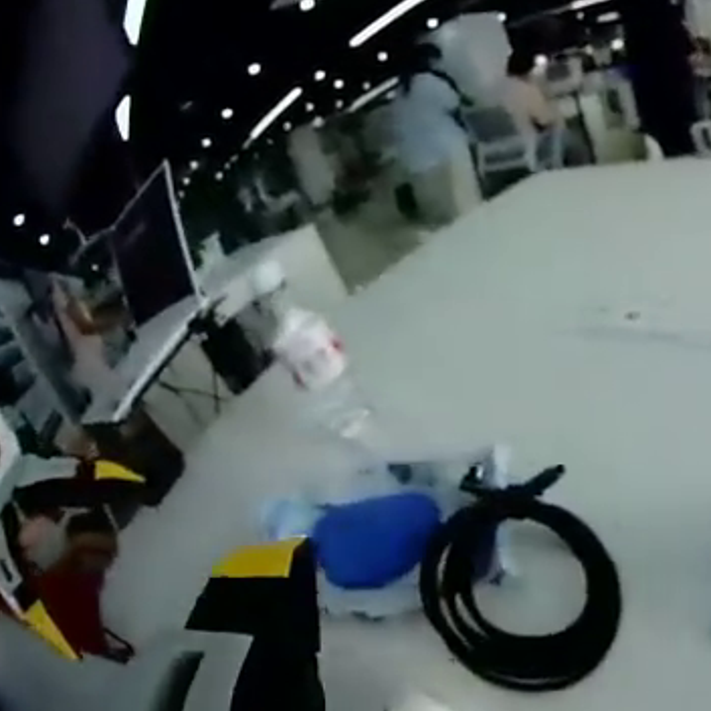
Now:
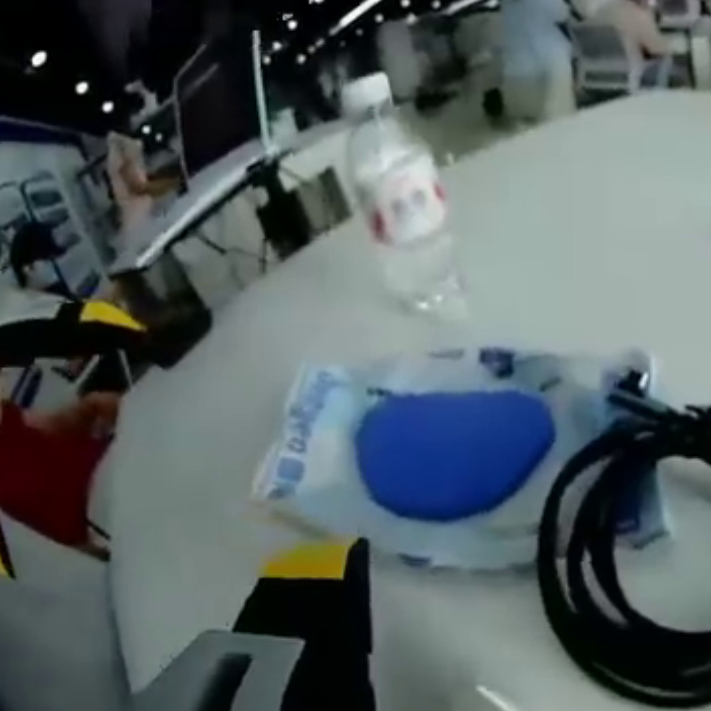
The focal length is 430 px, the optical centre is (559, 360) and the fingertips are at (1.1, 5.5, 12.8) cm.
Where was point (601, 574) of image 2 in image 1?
[468, 605]
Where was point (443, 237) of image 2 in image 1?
[345, 382]
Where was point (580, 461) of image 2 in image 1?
[445, 532]
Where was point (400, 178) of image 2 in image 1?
[306, 340]
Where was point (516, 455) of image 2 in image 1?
[415, 535]
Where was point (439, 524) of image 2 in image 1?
[373, 589]
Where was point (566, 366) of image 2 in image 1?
[441, 469]
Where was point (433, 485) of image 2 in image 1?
[365, 564]
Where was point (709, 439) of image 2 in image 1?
[531, 504]
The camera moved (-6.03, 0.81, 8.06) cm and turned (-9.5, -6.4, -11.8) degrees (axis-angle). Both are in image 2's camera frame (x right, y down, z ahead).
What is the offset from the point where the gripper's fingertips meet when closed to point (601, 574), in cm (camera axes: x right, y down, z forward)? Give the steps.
Match in image 1: (468, 605)
Lens distortion: too large to triangulate
Depth: about 13.3 cm
Right of the camera: about 1.4 cm
Down from the camera: about 7.3 cm
Offset = (right, down, depth) - fingertips = (1.4, 7.3, 13.3) - (1.1, 5.5, 12.8) = (0.3, 1.8, 0.5) cm
Between the fingers? maybe
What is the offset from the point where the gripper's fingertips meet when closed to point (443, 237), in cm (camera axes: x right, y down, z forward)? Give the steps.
Match in image 1: (345, 382)
Lens distortion: too large to triangulate
Depth: about 28.1 cm
Right of the camera: about -8.0 cm
Down from the camera: about -8.5 cm
Offset = (right, down, depth) - fingertips = (-8.0, -8.5, 28.1) - (1.1, 5.5, 12.8) = (-9.1, -14.0, 15.3) cm
Between the fingers? no
